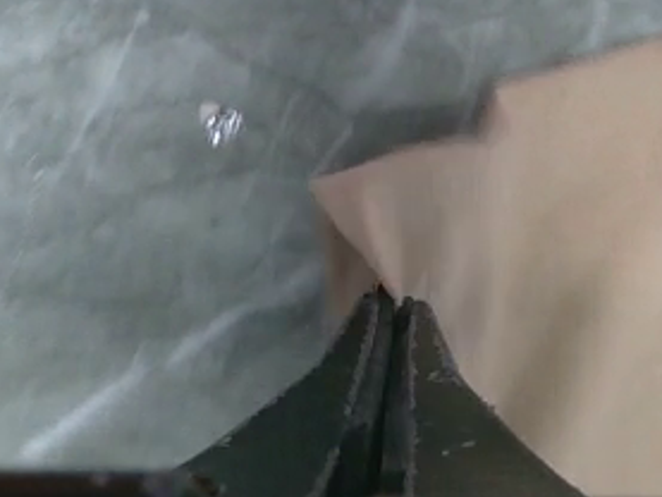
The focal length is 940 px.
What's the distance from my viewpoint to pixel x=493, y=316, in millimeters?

Roughly 175 mm

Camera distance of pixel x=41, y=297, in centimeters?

Roughly 15.8 cm

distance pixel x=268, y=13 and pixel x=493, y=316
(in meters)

Roughly 0.069 m

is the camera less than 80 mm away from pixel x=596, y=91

No

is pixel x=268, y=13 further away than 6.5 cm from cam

Yes

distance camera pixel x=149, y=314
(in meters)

Roughly 0.163 m

